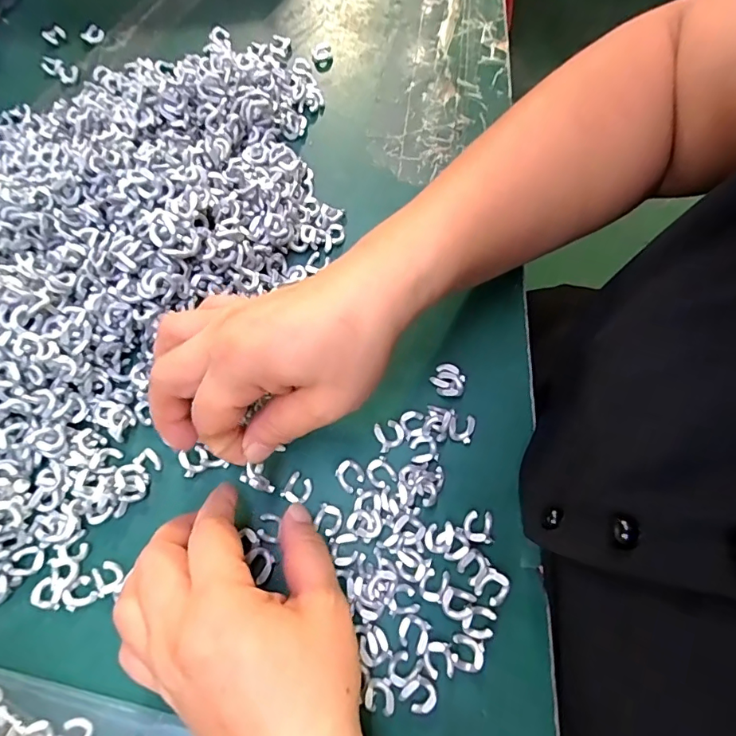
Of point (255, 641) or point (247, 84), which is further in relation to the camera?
point (247, 84)

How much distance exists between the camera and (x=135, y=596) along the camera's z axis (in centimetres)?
20.3

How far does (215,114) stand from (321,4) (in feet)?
0.504

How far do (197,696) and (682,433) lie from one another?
0.657 feet

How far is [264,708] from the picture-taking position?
0.171 meters

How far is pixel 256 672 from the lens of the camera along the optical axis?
17.3cm

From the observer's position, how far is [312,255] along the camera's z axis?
12.11 inches

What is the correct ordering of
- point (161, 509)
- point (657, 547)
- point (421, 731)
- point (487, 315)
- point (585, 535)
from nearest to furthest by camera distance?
point (657, 547) < point (585, 535) < point (421, 731) < point (161, 509) < point (487, 315)

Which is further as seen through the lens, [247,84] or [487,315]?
[247,84]

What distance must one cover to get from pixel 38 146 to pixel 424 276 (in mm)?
297

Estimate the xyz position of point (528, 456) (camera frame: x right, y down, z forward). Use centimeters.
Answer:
(8.8, 4.8, 26.2)

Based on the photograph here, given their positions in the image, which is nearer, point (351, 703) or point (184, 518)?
point (351, 703)

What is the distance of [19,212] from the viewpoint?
29.2cm

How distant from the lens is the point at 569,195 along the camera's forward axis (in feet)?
0.743

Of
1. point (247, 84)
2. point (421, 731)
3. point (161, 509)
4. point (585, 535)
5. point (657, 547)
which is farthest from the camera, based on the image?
point (247, 84)

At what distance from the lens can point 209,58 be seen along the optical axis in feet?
1.160

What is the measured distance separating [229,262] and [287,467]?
12.4 cm

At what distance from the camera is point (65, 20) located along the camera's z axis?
15.32 inches

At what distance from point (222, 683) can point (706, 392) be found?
201 millimetres

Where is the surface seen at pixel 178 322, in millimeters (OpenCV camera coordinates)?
(-90, -22, 228)

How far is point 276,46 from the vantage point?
0.373 meters

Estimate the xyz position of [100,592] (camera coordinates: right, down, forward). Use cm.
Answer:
(-13.8, 11.5, 24.7)

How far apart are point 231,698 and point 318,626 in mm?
38
